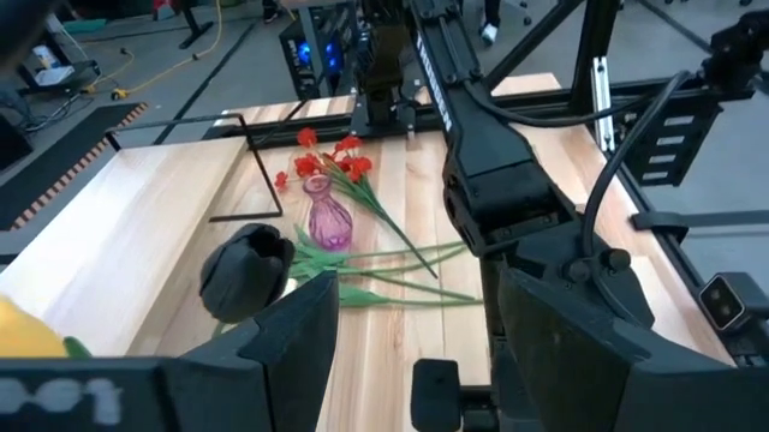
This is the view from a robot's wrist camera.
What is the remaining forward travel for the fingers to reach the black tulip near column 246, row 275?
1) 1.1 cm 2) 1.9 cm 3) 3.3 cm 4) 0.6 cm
3
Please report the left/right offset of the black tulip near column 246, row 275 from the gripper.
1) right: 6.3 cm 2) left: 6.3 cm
2
